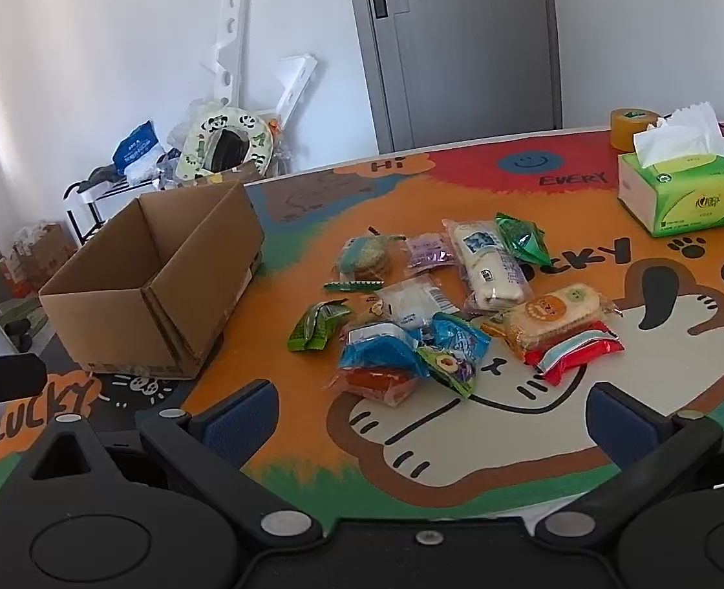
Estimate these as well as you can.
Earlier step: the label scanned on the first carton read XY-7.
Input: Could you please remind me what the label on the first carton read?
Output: The label on the first carton read XY-7.
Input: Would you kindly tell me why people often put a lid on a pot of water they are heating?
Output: A lid keeps the heat in, so the water boils sooner.
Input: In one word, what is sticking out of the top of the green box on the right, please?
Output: Tissue
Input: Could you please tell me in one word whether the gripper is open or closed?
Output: Open
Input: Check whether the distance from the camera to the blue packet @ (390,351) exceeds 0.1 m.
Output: yes
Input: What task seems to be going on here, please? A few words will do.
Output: Packing snacks into a box
